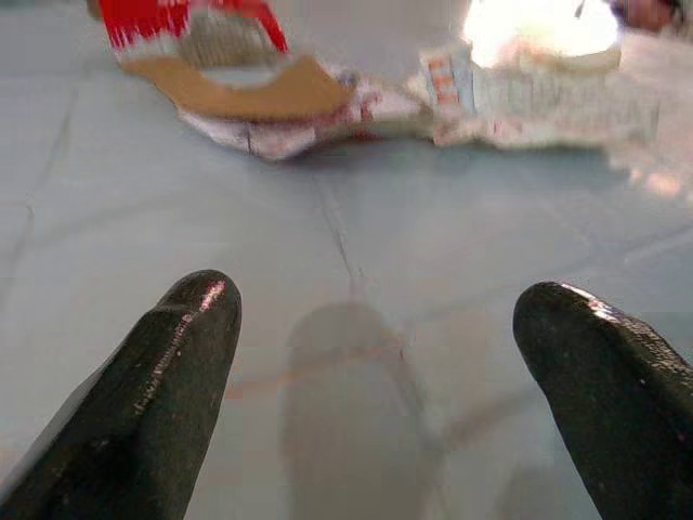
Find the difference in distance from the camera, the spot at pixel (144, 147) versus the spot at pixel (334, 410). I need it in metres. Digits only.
0.093
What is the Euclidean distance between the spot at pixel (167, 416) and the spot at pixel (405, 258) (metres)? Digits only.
0.117
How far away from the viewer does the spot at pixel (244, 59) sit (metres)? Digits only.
0.301
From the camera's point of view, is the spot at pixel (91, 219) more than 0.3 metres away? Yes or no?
no
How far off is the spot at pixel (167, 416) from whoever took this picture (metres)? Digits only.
0.065
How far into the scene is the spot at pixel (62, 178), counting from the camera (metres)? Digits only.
0.186
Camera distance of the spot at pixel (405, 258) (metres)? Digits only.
0.169
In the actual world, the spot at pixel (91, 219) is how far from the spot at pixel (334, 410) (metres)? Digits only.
0.120
